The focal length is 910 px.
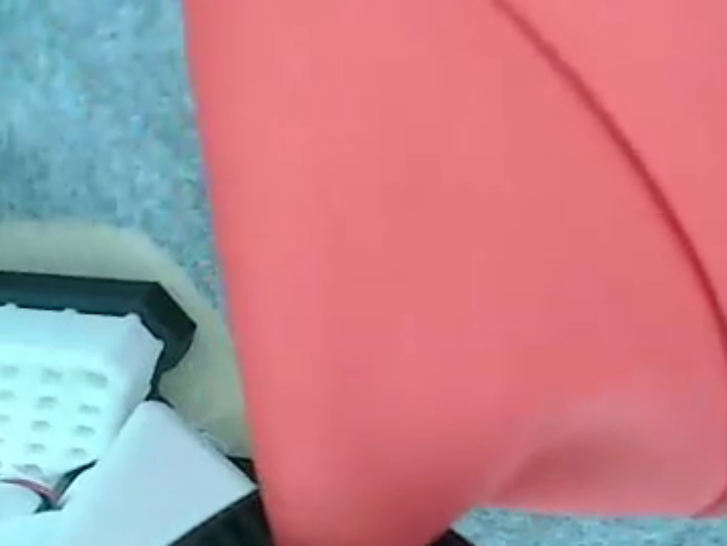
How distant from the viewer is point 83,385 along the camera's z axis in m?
0.193

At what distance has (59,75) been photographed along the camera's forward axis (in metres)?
0.172

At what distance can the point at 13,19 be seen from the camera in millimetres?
169

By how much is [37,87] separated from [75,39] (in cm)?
1.5

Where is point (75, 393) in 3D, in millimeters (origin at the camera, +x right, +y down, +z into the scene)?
(-61, 26, 195)

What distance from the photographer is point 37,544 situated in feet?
0.576

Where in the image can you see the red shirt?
(538, 204)

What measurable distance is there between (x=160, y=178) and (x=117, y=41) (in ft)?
0.086

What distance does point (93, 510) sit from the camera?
178mm

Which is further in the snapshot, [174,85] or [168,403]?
[168,403]

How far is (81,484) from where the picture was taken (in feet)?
0.604

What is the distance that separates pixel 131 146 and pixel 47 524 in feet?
0.249

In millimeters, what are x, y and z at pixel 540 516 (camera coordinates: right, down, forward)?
(39, 54, 197)

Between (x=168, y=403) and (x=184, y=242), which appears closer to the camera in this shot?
(x=184, y=242)

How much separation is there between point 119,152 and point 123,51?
21 millimetres

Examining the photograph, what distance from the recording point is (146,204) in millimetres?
183

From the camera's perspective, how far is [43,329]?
19.8 centimetres
